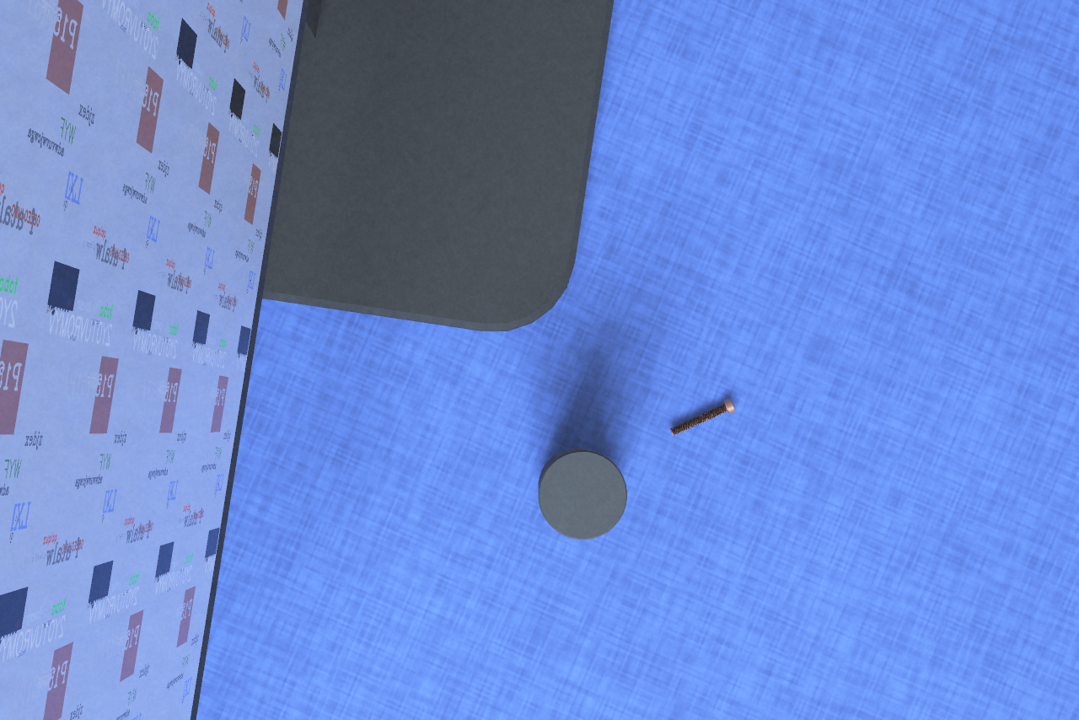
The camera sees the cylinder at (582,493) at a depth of 17 in.
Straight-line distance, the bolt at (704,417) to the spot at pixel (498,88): 5 in.
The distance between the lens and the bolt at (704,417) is 20 in.
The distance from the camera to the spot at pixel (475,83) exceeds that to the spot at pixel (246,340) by 4 in.
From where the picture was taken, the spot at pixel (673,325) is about 20 in away.
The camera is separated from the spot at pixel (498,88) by 20 in.
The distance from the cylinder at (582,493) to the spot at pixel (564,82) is 5 in.
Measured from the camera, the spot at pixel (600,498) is 17 in away.
